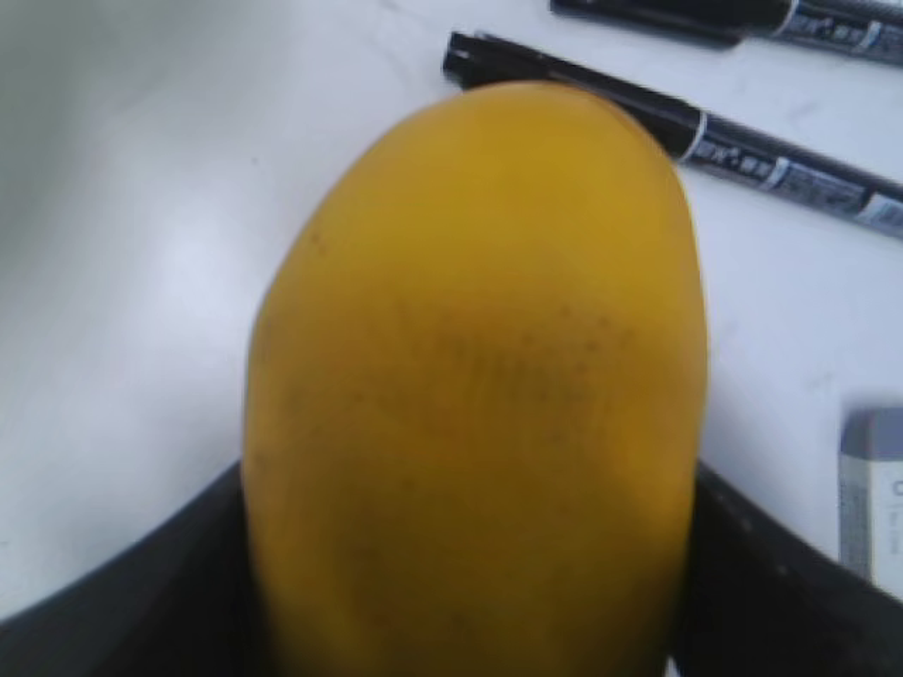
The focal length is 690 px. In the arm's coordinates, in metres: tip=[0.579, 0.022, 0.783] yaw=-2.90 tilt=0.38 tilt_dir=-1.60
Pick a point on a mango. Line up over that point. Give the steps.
Mango: pixel (481, 380)
Spot straight below the gripper: (464, 496)
Offset right in the image ≈ -0.003 m
Offset up in the image ≈ 0.024 m
Image right, in the arm's axes = (cos(yaw), sin(yaw)) = (cos(-2.90), sin(-2.90)) = (-0.971, -0.239)
Image up, in the arm's axes = (-sin(yaw), cos(yaw)) = (0.239, -0.971)
Move = offset right × image right + offset up × image up = -0.003 × (-0.971, -0.239) + 0.024 × (0.239, -0.971) = (0.009, -0.023) m
Goal = tip + move = (0.579, 0.022) + (0.009, -0.023) = (0.588, -0.001) m
Length of the move = √(0.009² + (-0.023)²) = 0.025 m
Lined up before moving (within 0.02 m)? 0.025 ≥ 0.02, so no
